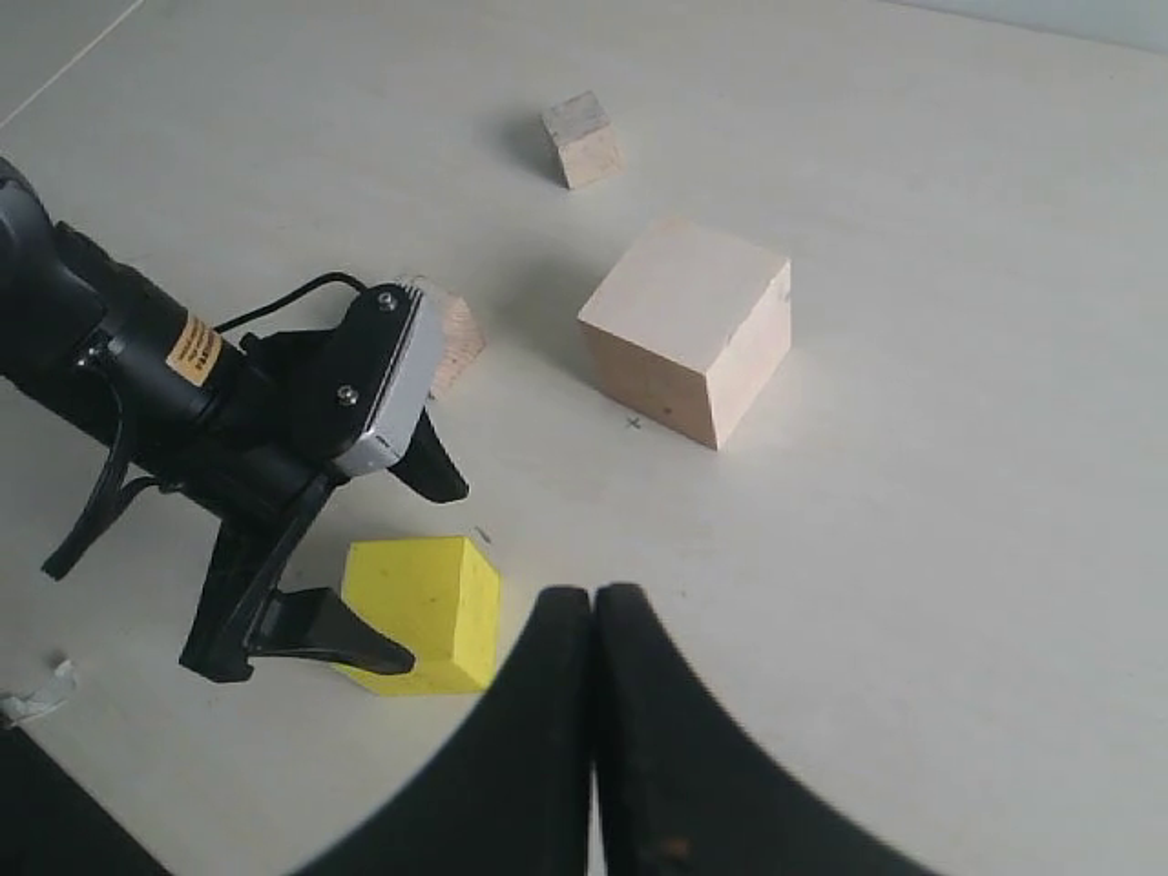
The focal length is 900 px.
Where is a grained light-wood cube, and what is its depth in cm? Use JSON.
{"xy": [687, 323], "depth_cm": 44.7}
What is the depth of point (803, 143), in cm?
60.5
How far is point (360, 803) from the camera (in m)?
0.437
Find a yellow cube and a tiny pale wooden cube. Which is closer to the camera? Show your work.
Yellow cube: at (424, 592), depth ~ 42.1 cm
Tiny pale wooden cube: at (577, 123), depth ~ 60.2 cm
Compare the depths: 42.1 < 60.2
Answer: yellow cube
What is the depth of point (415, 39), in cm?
75.2
